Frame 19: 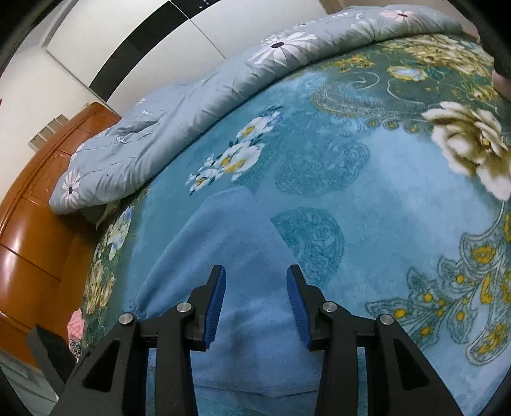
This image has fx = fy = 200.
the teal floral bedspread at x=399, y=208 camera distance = 13.4 cm.
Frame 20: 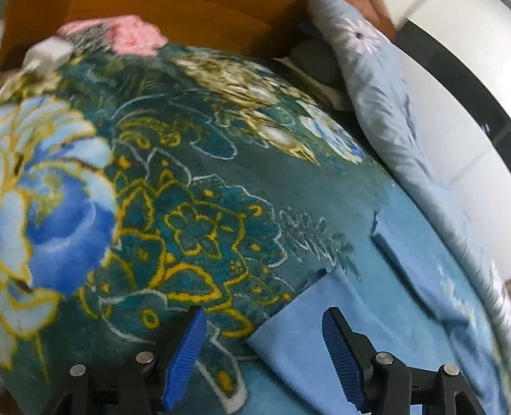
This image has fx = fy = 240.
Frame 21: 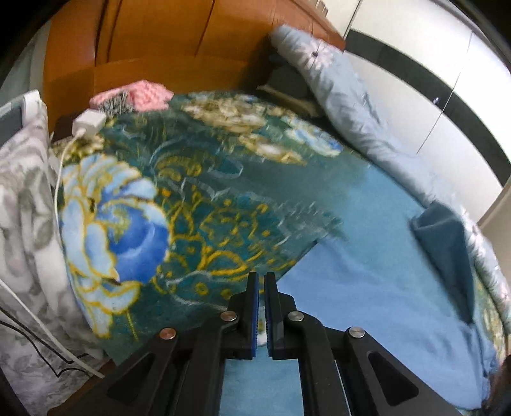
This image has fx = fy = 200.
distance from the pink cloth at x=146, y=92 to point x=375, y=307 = 55.9 cm.
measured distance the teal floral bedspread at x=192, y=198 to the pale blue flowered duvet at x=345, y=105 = 56.0 cm.
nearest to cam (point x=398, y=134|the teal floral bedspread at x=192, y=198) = The teal floral bedspread at x=192, y=198.
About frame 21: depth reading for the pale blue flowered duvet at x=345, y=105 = 48.4 cm.
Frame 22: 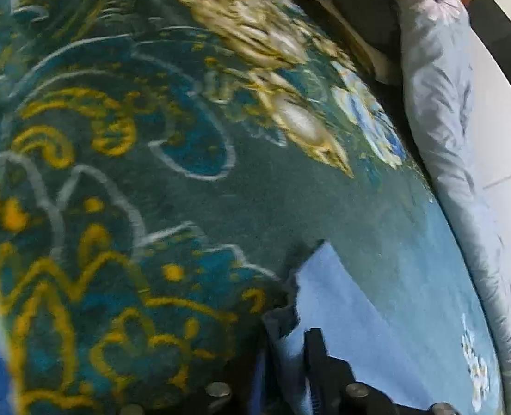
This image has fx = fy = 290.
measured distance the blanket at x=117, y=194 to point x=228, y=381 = 8.3 cm.
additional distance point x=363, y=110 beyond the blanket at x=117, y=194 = 27.7 cm.
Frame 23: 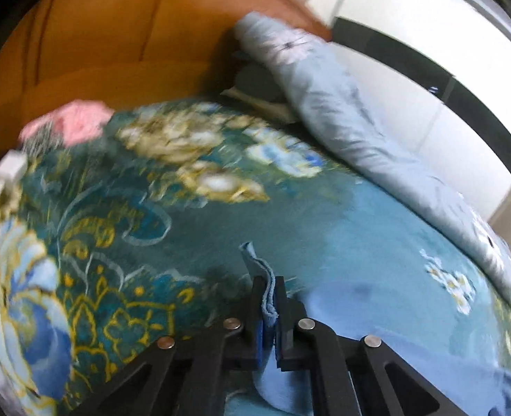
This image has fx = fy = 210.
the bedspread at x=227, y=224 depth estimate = 23.7 cm.
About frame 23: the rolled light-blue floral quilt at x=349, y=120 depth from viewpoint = 48.7 cm.
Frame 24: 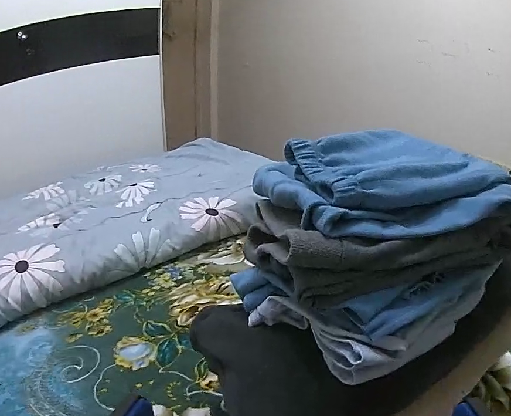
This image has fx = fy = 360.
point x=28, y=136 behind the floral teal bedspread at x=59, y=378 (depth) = 105.1 cm.
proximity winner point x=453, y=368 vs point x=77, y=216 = Point x=453, y=368.
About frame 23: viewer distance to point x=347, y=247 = 26.3 cm.
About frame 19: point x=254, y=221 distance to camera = 16.6 cm.
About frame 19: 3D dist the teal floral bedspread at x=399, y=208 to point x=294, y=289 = 11.8 cm.
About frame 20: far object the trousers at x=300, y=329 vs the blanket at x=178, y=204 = The blanket.
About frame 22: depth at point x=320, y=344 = 10.0 cm.
